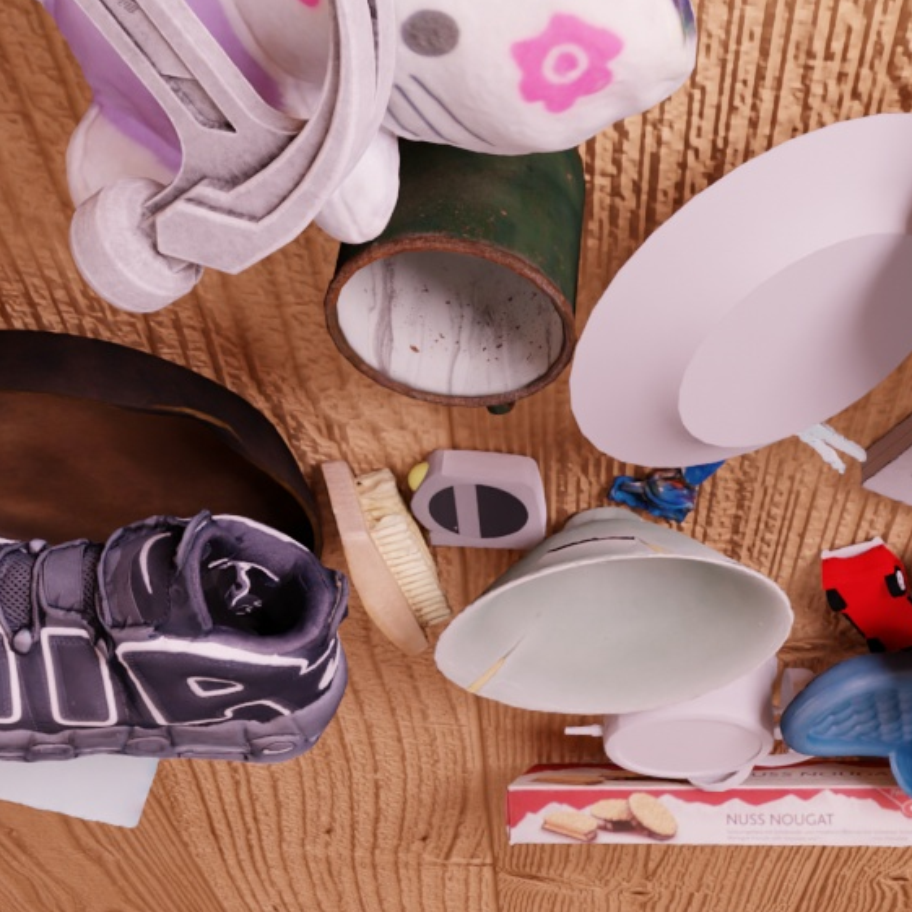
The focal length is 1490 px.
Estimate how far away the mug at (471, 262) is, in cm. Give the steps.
Edges: (450, 146), (450, 405)
Physical size ≈ 9.2 cm
Apparent size = 405 − 146 = 259 px
Depth = focal length × physical size / apparent size = 1490 × 9.2 / 259 = 52.9 cm
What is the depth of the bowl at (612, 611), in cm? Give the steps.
Edges: (440, 634), (790, 634)
Physical size ≈ 17.1 cm
Apparent size = 790 − 440 = 350 px
Depth = focal length × physical size / apparent size = 1490 × 17.1 / 350 = 72.8 cm
